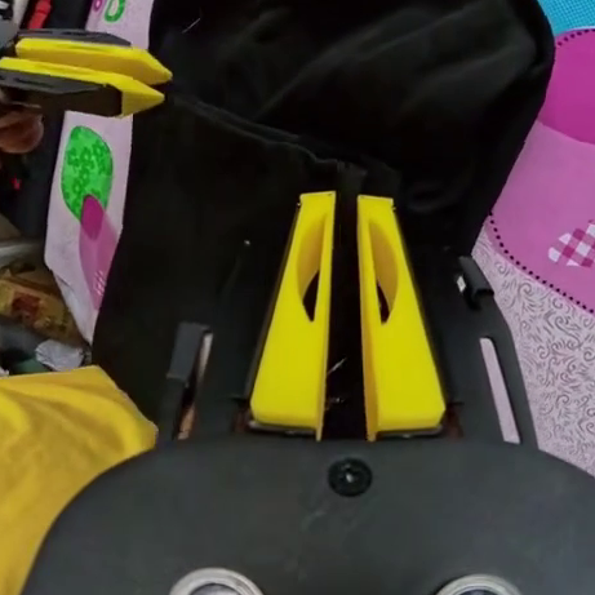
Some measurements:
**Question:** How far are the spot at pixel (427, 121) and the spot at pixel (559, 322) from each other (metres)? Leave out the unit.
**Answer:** 0.118

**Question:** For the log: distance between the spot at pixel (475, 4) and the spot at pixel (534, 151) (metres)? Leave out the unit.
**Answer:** 0.074

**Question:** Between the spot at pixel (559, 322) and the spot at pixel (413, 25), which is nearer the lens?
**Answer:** spot at pixel (413, 25)

